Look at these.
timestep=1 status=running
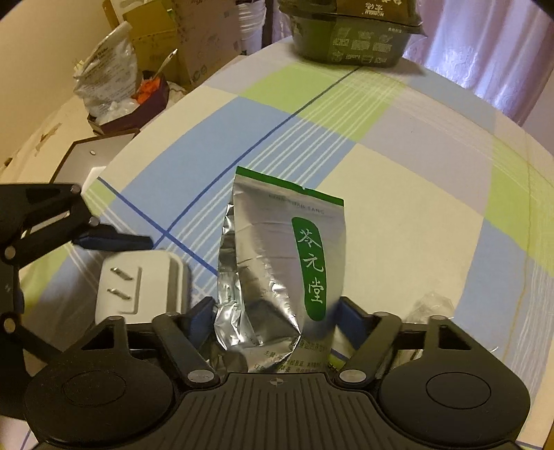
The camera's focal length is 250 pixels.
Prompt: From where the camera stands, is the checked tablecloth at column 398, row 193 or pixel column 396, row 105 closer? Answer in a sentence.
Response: Of the checked tablecloth at column 398, row 193 and pixel column 396, row 105, the shallower in depth is the checked tablecloth at column 398, row 193.

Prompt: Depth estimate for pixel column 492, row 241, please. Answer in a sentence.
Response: The distance between the lens and pixel column 492, row 241 is 17.7 cm.

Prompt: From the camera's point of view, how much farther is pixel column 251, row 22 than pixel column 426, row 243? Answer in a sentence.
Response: How much farther pixel column 251, row 22 is than pixel column 426, row 243 from the camera: 71.0 cm.

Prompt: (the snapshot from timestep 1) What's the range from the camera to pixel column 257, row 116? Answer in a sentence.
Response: In camera coordinates, pixel column 257, row 116 has a depth of 24.8 cm.

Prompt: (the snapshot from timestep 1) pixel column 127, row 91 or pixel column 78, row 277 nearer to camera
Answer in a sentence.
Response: Comparing pixel column 127, row 91 with pixel column 78, row 277, the nearer to the camera is pixel column 78, row 277.

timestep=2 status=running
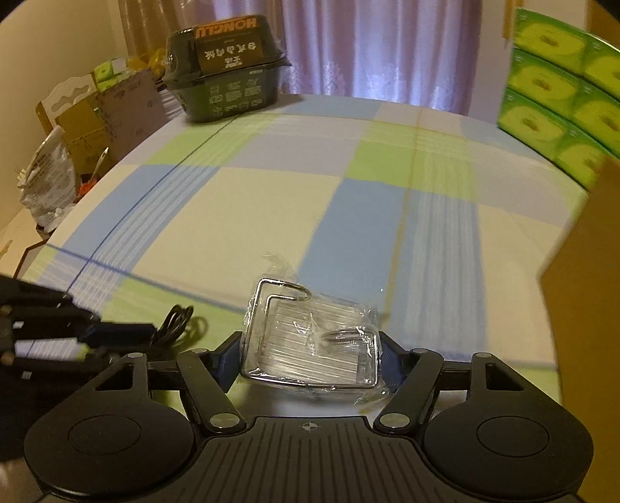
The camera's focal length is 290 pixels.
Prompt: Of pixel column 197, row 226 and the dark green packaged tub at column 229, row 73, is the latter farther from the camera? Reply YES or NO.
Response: YES

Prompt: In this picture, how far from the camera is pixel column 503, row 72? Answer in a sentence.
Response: In camera coordinates, pixel column 503, row 72 has a depth of 61.4 cm.

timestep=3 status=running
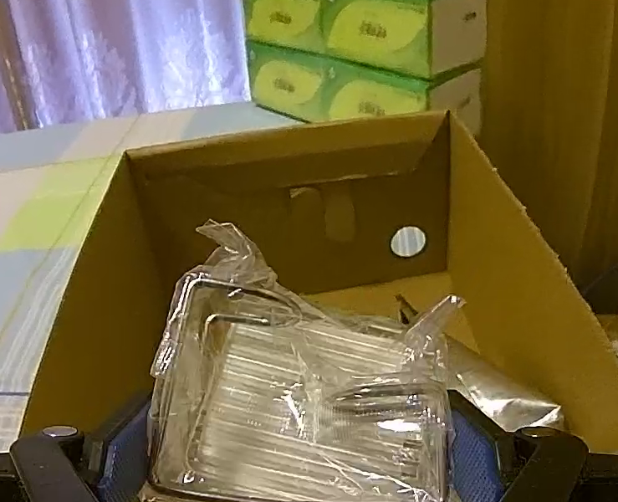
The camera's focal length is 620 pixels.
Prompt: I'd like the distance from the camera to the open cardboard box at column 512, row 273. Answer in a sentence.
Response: The range from the camera to the open cardboard box at column 512, row 273 is 30.6 cm.

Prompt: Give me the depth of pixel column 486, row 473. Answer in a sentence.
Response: Pixel column 486, row 473 has a depth from the camera of 10.4 cm.

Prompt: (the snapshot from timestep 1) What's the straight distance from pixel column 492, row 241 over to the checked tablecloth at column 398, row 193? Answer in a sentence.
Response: Going straight from pixel column 492, row 241 to the checked tablecloth at column 398, row 193 covers 10.5 cm.

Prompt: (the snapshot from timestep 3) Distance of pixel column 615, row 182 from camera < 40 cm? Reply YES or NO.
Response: NO

